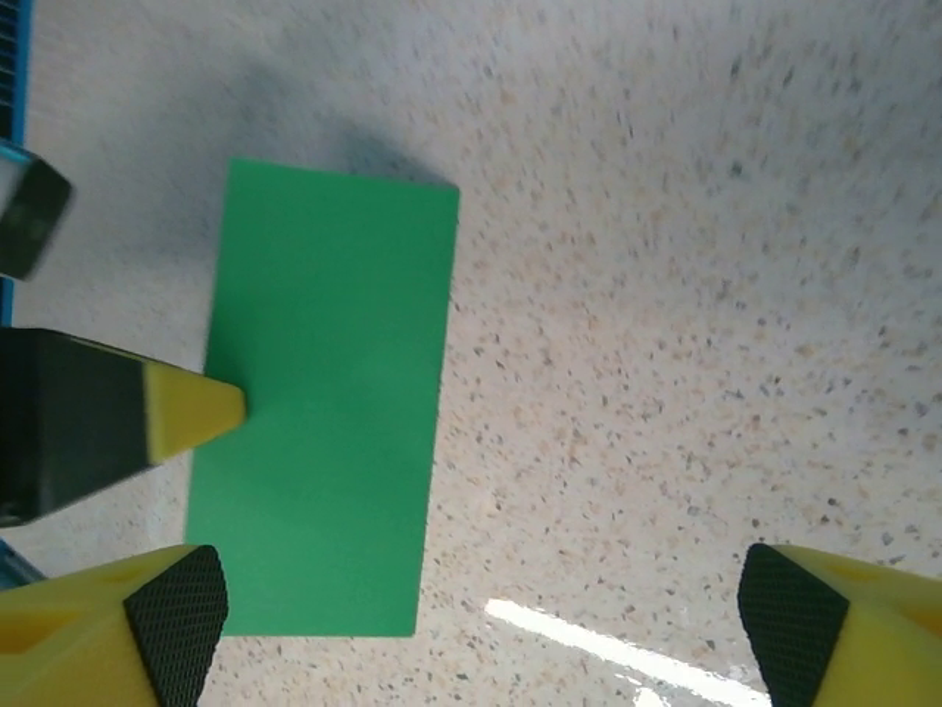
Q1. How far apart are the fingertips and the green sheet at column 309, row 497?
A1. about 6.0 in

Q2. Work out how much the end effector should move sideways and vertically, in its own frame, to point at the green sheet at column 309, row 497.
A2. left: 2.6 in / down: 3.1 in

